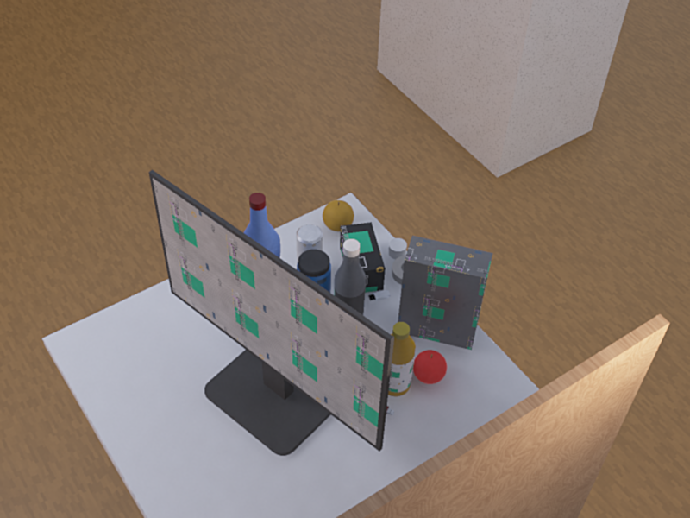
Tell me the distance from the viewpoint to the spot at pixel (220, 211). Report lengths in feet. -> ~10.9 ft
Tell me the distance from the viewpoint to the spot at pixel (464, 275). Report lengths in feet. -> ~5.5 ft
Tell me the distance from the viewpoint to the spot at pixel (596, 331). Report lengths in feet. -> ~9.9 ft
